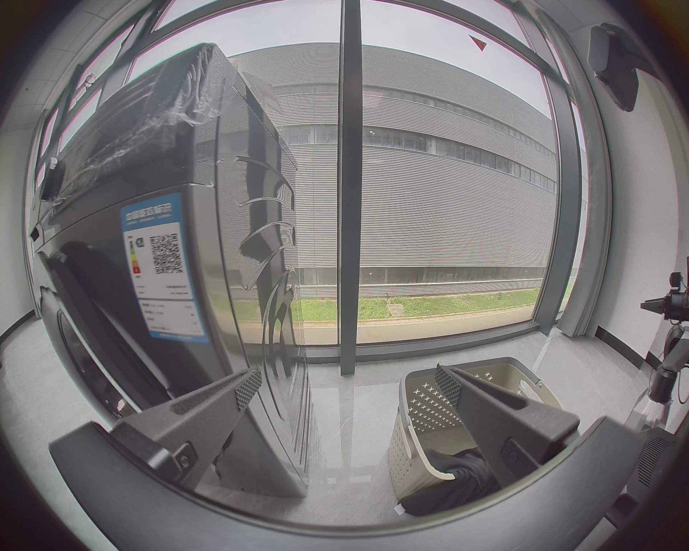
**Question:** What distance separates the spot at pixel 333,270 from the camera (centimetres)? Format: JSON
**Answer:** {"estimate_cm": 77.8}

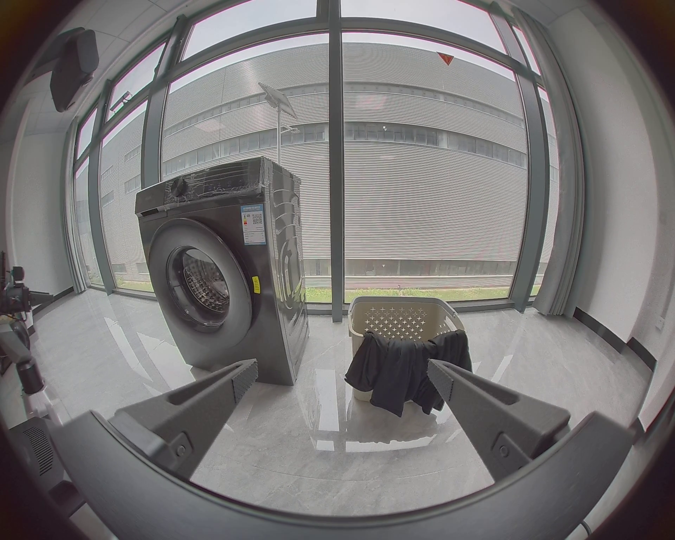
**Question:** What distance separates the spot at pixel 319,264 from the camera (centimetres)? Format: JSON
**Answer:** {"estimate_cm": 116.7}

